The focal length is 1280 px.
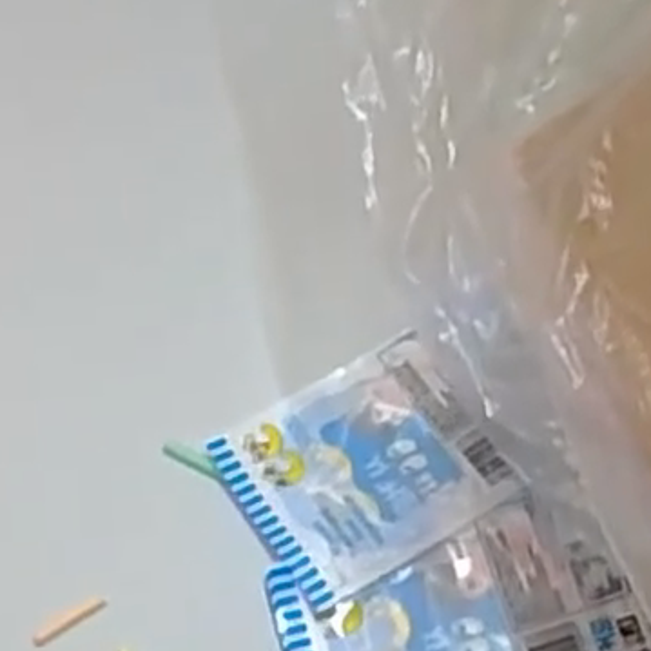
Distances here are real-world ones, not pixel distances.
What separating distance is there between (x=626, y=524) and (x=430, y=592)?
12.6 centimetres

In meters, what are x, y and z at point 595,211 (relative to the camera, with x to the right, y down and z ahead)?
(0.052, -0.022, 0.247)

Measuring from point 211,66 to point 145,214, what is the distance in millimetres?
83

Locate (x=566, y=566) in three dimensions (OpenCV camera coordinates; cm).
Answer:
(6.8, 6.8, 35.7)

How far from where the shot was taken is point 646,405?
0.766ft

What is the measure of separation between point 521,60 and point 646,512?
12.0 cm

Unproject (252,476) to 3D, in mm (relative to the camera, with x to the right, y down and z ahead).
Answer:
(-21, 45, 378)

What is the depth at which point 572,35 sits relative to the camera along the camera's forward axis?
0.986 feet

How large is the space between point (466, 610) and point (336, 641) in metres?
0.038

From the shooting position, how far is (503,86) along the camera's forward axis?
0.304 metres

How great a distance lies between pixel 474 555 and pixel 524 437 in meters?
0.119

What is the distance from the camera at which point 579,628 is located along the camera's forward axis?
34.9 cm

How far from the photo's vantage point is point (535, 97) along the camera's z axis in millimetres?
302

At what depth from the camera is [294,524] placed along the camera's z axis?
14.55 inches

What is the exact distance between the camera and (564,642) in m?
0.347

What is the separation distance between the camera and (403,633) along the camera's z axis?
354mm

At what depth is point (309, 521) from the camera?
370 millimetres

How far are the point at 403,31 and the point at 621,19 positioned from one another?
49 mm
